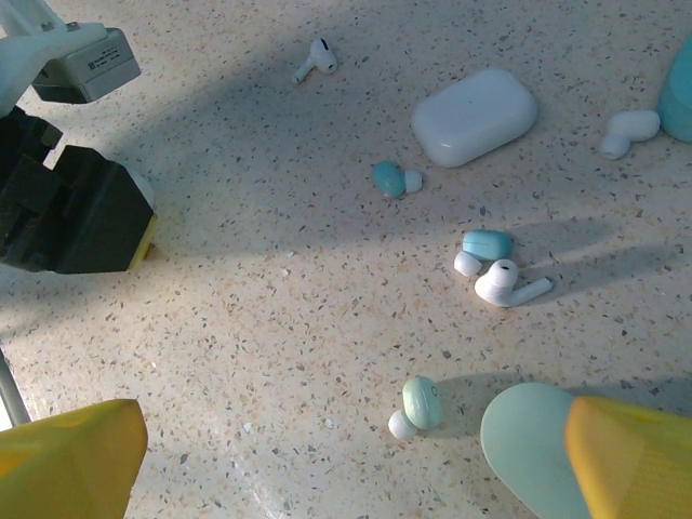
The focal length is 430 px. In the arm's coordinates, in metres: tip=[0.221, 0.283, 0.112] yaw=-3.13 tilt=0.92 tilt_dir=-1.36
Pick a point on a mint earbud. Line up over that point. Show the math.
Mint earbud: at (418, 402)
Where the gripper would land: (411, 439)
Error right in the picture: about 0.006 m
Error up in the picture: about 0.014 m
Picture right, in the arm's axes = (cos(yaw), sin(yaw)) = (cos(-3.13), sin(-3.13)) = (-1.000, -0.012)
Picture up, in the arm's axes = (-sin(yaw), cos(yaw)) = (0.012, -1.000)
Move = error right * picture right + error up * picture up = 0.006 * (-1.000, -0.012) + 0.014 * (0.012, -1.000) = (-0.006, -0.014) m
New position = tip + move = (0.221, 0.283) + (-0.006, -0.014) = (0.215, 0.269) m
Distance to move = sqrt((-0.006)^2 + (-0.014)^2) = 0.015 m
Lined up already (within 0.02 m)? 0.015 < 0.02, so yes
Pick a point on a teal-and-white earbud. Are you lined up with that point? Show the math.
Teal-and-white earbud: at (483, 248)
Where the gripper would land: (411, 439)
Error right in the picture: about 0.040 m
Error up in the picture: about 0.080 m
Picture right, in the arm's axes = (cos(yaw), sin(yaw)) = (cos(-3.13), sin(-3.13)) = (-1.000, -0.012)
Picture up, in the arm's axes = (-sin(yaw), cos(yaw)) = (0.012, -1.000)
Move = error right * picture right + error up * picture up = 0.040 * (-1.000, -0.012) + 0.080 * (0.012, -1.000) = (-0.039, -0.080) m
New position = tip + move = (0.221, 0.283) + (-0.039, -0.080) = (0.182, 0.203) m
Distance to move = sqrt((-0.039)^2 + (-0.080)^2) = 0.089 m
Lined up (within 0.02 m)? 0.089 >= 0.02, so no
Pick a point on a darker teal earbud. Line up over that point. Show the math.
Darker teal earbud: at (393, 178)
Where the gripper would land: (411, 439)
Error right in the picture: about 0.000 m
Error up in the picture: about 0.125 m
Picture right, in the arm's axes = (cos(yaw), sin(yaw)) = (cos(-3.13), sin(-3.13)) = (-1.000, -0.012)
Picture up, in the arm's axes = (-sin(yaw), cos(yaw)) = (0.012, -1.000)
Move = error right * picture right + error up * picture up = 0.000 * (-1.000, -0.012) + 0.125 * (0.012, -1.000) = (0.002, -0.125) m
New position = tip + move = (0.221, 0.283) + (0.002, -0.125) = (0.223, 0.158) m
Distance to move = sqrt(0.002^2 + (-0.125)^2) = 0.125 m
Lined up already (within 0.02 m)? 0.125 >= 0.02, so no
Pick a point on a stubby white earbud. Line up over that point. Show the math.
Stubby white earbud: at (630, 128)
Where the gripper would land: (411, 439)
Error right in the picture: about 0.115 m
Error up in the picture: about 0.134 m
Picture right, in the arm's axes = (cos(yaw), sin(yaw)) = (cos(-3.13), sin(-3.13)) = (-1.000, -0.012)
Picture up, in the arm's axes = (-sin(yaw), cos(yaw)) = (0.012, -1.000)
Move = error right * picture right + error up * picture up = 0.115 * (-1.000, -0.012) + 0.134 * (0.012, -1.000) = (-0.113, -0.135) m
New position = tip + move = (0.221, 0.283) + (-0.113, -0.135) = (0.108, 0.148) m
Distance to move = sqrt((-0.113)^2 + (-0.135)^2) = 0.176 m
Lined up already (within 0.02 m)? 0.176 >= 0.02, so no
